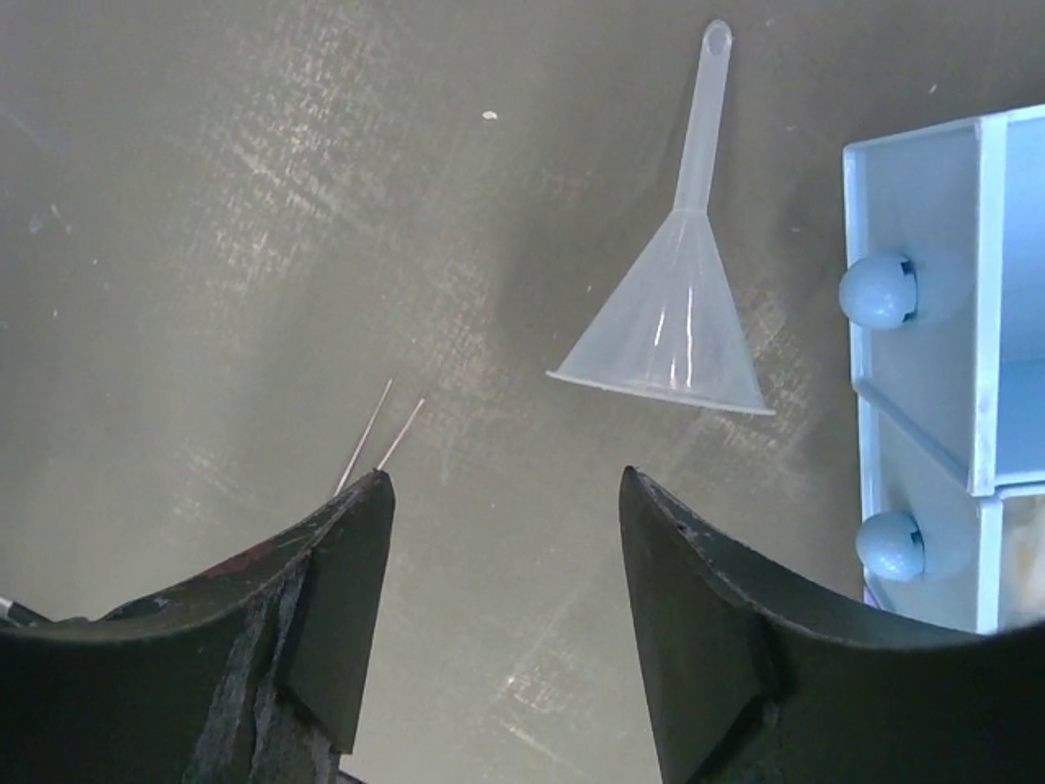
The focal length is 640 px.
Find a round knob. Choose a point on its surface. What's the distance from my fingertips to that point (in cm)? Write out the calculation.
Where the fingertips would meet: pixel (506, 484), depth ≈ 14.9 cm
Round knob: pixel (879, 286), depth ≈ 15.3 cm
Forward = object depth − fingertip depth = 15.3 − 14.9 = 0.4 cm
Right of the fingertips ≈ 8.9 cm
Down from the fingertips ≈ -4.7 cm
Total distance = √(forward² + right² + down²) = √(0.4² + 8.9² + (-4.7)²) = 10.1 cm
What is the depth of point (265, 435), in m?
0.241
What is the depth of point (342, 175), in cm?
20.3
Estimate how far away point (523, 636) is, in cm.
25.7
